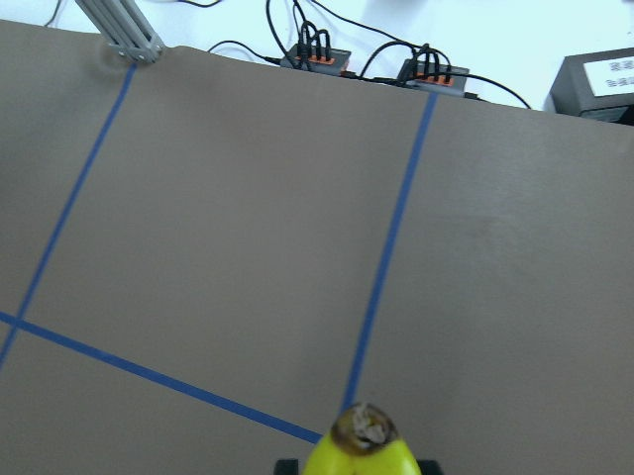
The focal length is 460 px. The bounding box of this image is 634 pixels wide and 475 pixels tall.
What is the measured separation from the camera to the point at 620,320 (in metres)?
0.421

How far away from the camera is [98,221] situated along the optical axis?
1.836 ft

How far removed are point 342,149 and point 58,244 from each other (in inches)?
14.33

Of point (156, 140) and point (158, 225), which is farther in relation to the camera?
point (156, 140)

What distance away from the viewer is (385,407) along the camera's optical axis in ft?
1.423

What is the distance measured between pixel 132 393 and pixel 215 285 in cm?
14.1

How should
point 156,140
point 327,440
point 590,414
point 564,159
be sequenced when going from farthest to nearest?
1. point 156,140
2. point 564,159
3. point 590,414
4. point 327,440

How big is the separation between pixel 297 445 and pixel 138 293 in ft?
0.798

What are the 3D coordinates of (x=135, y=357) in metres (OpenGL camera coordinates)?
(-0.197, -0.132, -0.495)

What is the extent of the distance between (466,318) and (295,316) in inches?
6.73

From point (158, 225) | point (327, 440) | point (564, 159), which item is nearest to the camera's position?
point (327, 440)

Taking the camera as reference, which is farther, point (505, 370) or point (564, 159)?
point (564, 159)

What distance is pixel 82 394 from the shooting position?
492 millimetres

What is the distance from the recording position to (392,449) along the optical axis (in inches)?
4.75

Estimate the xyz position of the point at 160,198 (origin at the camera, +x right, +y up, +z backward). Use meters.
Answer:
(-0.189, 0.045, -0.554)

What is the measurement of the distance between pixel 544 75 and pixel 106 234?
0.611 meters

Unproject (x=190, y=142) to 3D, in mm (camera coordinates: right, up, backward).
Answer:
(-158, 118, -572)

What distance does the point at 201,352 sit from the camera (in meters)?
0.483

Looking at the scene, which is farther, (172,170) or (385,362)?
(172,170)

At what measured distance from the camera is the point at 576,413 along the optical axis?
404 millimetres

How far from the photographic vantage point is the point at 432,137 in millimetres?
515

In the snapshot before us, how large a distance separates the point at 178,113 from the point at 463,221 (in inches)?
14.87

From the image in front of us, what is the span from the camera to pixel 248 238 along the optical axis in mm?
516
